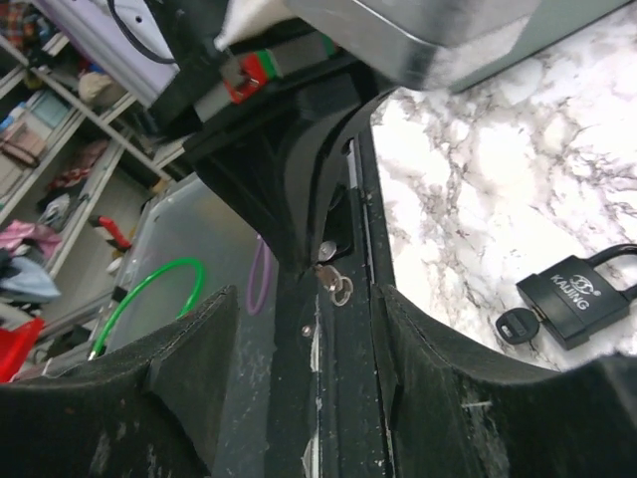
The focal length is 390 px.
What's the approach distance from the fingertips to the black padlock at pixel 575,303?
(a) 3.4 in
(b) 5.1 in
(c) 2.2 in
c
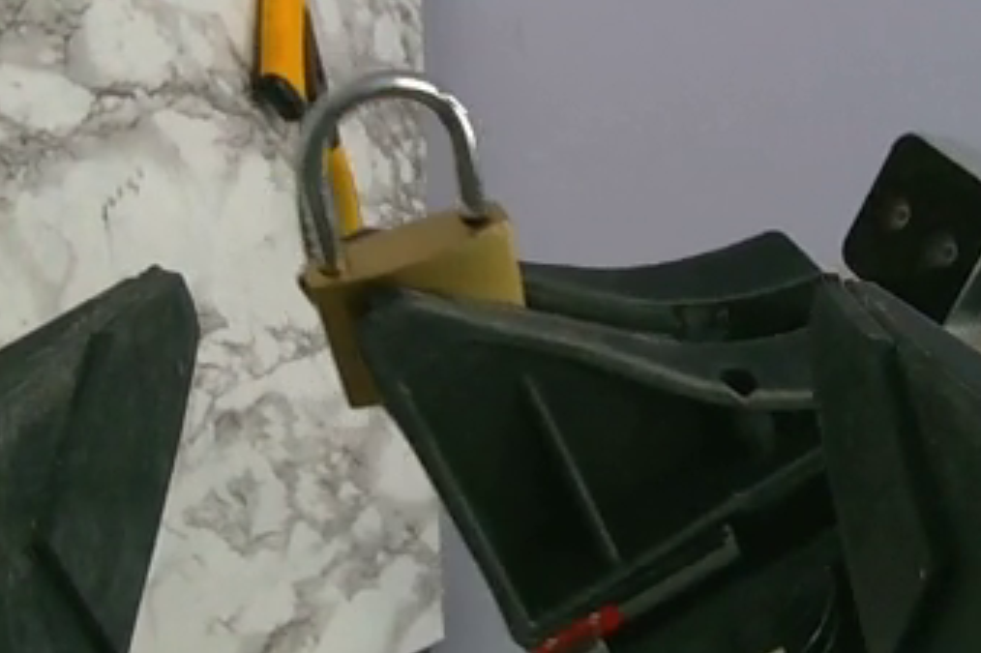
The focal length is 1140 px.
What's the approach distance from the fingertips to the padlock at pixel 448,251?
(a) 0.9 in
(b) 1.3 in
b
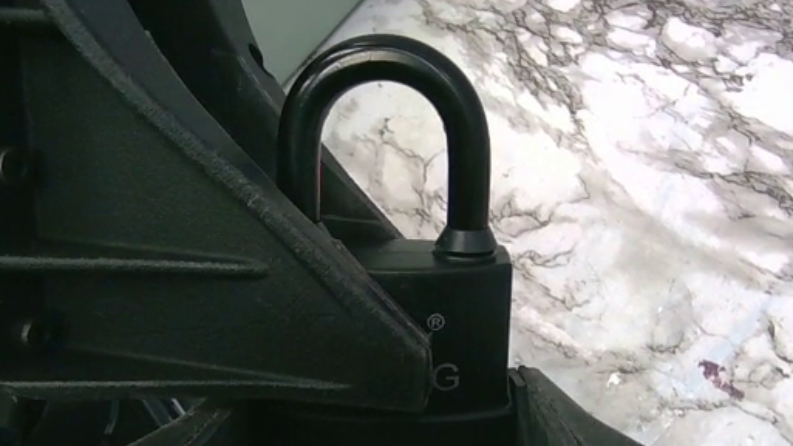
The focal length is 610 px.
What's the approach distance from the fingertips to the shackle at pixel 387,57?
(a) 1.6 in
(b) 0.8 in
b
